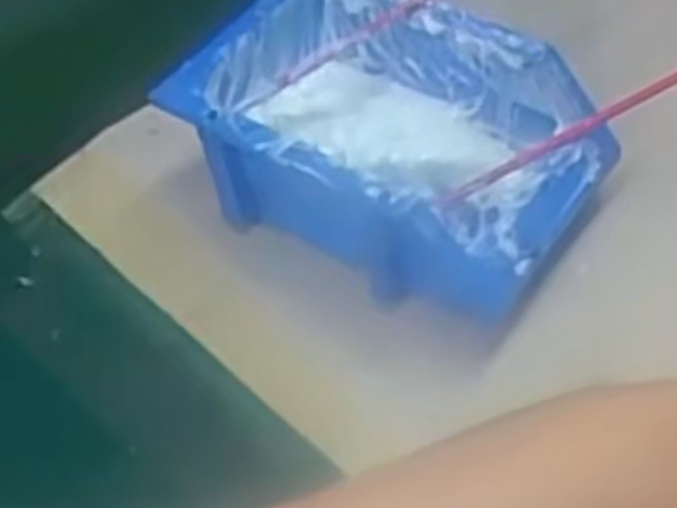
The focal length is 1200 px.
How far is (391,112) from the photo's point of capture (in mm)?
601

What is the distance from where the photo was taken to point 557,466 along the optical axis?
1.320 feet

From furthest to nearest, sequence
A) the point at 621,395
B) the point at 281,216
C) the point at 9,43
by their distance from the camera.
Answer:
the point at 9,43
the point at 281,216
the point at 621,395

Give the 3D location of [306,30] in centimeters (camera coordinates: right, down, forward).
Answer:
(-1.5, -11.0, 59.3)

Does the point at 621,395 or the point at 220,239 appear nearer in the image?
the point at 621,395

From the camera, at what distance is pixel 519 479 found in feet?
1.322

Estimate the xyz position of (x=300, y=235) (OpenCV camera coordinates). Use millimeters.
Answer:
(-17, -9, 572)

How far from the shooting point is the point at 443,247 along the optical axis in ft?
1.663

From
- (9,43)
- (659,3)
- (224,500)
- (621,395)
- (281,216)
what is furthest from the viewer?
(9,43)

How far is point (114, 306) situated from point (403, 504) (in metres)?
0.213

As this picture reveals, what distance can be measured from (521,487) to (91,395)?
220mm

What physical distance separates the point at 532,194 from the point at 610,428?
15.9 cm

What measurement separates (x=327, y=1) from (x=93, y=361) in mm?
207

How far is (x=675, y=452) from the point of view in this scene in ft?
1.301

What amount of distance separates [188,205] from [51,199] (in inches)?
2.73

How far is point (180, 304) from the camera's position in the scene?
56.1cm

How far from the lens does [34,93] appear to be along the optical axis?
0.841 meters

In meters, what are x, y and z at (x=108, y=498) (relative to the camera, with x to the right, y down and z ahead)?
(-0.095, 0.102, 0.518)

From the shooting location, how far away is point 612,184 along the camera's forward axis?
586mm

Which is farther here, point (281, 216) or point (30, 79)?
point (30, 79)

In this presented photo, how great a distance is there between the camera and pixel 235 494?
0.516 meters

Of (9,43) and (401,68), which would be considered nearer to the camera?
(401,68)

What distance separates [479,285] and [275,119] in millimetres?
144
